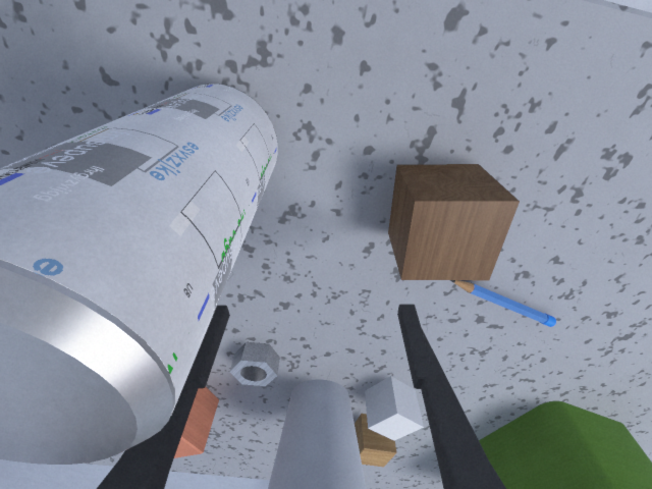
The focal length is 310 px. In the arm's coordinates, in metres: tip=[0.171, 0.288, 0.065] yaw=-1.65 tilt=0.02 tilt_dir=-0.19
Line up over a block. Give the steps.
Block: at (448, 221)
Going straight down, the gripper lands at: (317, 236)
Error right in the picture ≈ 0.059 m
Error up in the picture ≈ 0.035 m
Picture right, in the arm's axes = (cos(yaw), sin(yaw)) = (cos(-1.65), sin(-1.65)) = (-0.079, -0.997)
Picture up, in the arm's axes = (-sin(yaw), cos(yaw)) = (0.997, -0.079)
Move = error right × picture right + error up × picture up = 0.059 × (-0.079, -0.997) + 0.035 × (0.997, -0.079) = (0.030, -0.062) m
Target = tip + move = (0.171, 0.288) + (0.030, -0.062) = (0.201, 0.226) m
Length of the move = √(0.030² + (-0.062)²) = 0.069 m
Lined up to begin with (within 0.02 m)? 0.069 ≥ 0.02, so no
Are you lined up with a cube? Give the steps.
Cube: at (392, 409)
Going straight down, the gripper lands at: (317, 236)
Error right in the picture ≈ 0.057 m
Error up in the picture ≈ -0.148 m
Picture right, in the arm's axes = (cos(yaw), sin(yaw)) = (cos(-1.65), sin(-1.65)) = (-0.079, -0.997)
Picture up, in the arm's axes = (-sin(yaw), cos(yaw)) = (0.997, -0.079)
Move = error right × picture right + error up × picture up = 0.057 × (-0.079, -0.997) + (-0.148) × (0.997, -0.079) = (-0.152, -0.045) m
Target = tip + move = (0.171, 0.288) + (-0.152, -0.045) = (0.019, 0.243) m
Length of the move = √((-0.152)² + (-0.045)²) = 0.159 m
Lined up (within 0.02 m)? 0.159 ≥ 0.02, so no
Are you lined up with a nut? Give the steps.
Nut: at (256, 358)
Going straight down, the gripper lands at: (317, 236)
Error right in the picture ≈ -0.049 m
Error up in the picture ≈ -0.100 m
Picture right, in the arm's axes = (cos(yaw), sin(yaw)) = (cos(-1.65), sin(-1.65)) = (-0.079, -0.997)
Picture up, in the arm's axes = (-sin(yaw), cos(yaw)) = (0.997, -0.079)
Move = error right × picture right + error up × picture up = -0.049 × (-0.079, -0.997) + (-0.100) × (0.997, -0.079) = (-0.096, 0.057) m
Target = tip + move = (0.171, 0.288) + (-0.096, 0.057) = (0.075, 0.345) m
Length of the move = √((-0.096)² + 0.057²) = 0.112 m
Lined up (within 0.02 m)? 0.112 ≥ 0.02, so no
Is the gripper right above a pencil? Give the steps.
Pencil: at (506, 303)
Going straight down, the gripper lands at: (317, 236)
Error right in the picture ≈ 0.126 m
Error up in the picture ≈ -0.050 m
Picture right, in the arm's axes = (cos(yaw), sin(yaw)) = (cos(-1.65), sin(-1.65)) = (-0.079, -0.997)
Picture up, in the arm's axes = (-sin(yaw), cos(yaw)) = (0.997, -0.079)
Move = error right × picture right + error up × picture up = 0.126 × (-0.079, -0.997) + (-0.050) × (0.997, -0.079) = (-0.060, -0.122) m
Target = tip + move = (0.171, 0.288) + (-0.060, -0.122) = (0.111, 0.166) m
Length of the move = √((-0.060)² + (-0.122)²) = 0.136 m
Lined up (within 0.02 m)? 0.136 ≥ 0.02, so no
